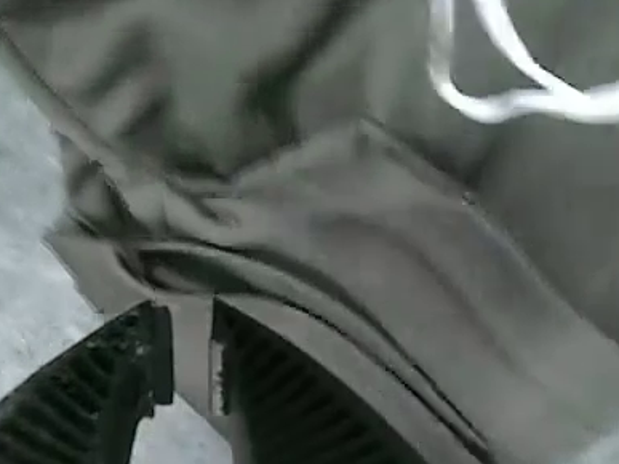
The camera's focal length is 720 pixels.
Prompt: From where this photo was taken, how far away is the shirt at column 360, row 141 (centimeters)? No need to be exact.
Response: 17 cm

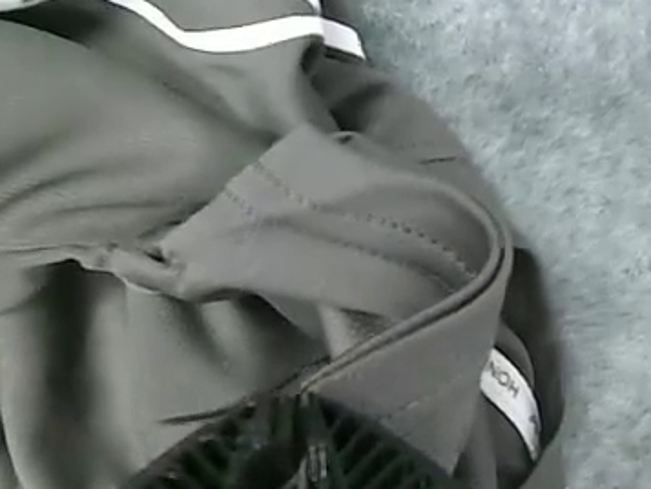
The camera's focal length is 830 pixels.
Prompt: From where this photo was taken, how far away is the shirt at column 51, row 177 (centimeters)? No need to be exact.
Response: 18 cm

